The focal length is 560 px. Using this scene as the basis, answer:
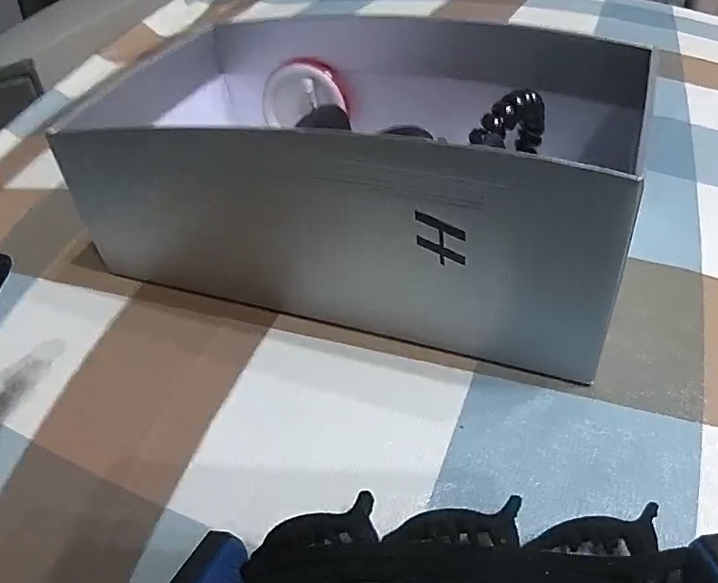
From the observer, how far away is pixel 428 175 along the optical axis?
4.55 inches

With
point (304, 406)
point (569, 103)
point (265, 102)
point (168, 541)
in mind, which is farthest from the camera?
point (265, 102)

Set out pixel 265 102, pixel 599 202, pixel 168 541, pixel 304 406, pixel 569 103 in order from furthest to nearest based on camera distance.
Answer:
pixel 265 102 > pixel 569 103 > pixel 304 406 > pixel 168 541 > pixel 599 202

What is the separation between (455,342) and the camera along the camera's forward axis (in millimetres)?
147

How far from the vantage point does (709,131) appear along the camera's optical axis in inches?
9.18

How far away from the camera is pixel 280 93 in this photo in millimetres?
232

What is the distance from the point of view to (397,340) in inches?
6.22

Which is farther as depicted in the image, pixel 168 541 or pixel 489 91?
pixel 489 91

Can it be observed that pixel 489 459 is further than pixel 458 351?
No

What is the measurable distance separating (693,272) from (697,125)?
12.5 centimetres

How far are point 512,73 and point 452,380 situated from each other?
0.113 m

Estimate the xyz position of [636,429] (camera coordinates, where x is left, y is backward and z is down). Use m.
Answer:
(-0.069, -0.125, 0.034)

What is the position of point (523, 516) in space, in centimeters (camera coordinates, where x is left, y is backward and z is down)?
(-3.6, -11.4, 5.0)

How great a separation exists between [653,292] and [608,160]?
0.056 metres

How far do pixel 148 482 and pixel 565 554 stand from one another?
0.107 metres

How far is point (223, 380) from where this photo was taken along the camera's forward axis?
0.520 ft

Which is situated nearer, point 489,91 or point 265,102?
point 489,91

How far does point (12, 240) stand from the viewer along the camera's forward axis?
25.2 cm

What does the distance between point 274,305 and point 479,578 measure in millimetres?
103

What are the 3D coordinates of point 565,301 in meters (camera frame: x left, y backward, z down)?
(-0.047, -0.121, 0.002)

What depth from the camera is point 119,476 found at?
0.140m

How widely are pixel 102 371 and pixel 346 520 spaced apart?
104 millimetres

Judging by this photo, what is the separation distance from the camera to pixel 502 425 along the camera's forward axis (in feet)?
0.436
